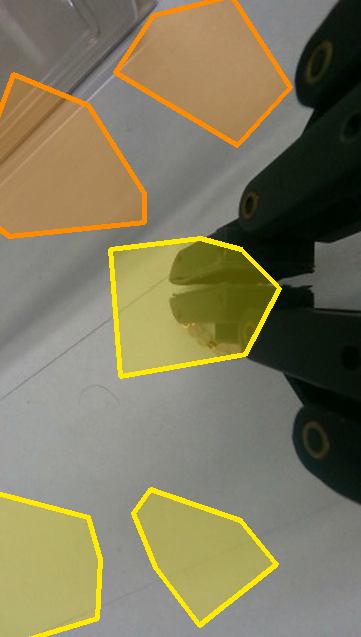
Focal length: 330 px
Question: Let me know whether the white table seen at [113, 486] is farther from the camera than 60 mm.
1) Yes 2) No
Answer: 1) Yes

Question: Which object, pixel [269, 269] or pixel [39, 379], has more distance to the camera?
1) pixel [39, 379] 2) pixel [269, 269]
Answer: 1) pixel [39, 379]

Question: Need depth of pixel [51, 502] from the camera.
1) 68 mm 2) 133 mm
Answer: 2) 133 mm

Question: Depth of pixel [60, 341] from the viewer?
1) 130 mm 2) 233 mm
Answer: 1) 130 mm

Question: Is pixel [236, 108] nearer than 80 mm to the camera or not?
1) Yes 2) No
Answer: 2) No

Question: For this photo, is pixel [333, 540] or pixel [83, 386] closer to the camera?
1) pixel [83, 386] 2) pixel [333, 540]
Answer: 2) pixel [333, 540]

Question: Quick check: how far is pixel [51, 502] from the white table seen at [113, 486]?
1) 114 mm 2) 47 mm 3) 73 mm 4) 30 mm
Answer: 4) 30 mm

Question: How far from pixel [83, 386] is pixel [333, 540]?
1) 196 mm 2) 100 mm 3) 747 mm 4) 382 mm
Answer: 2) 100 mm

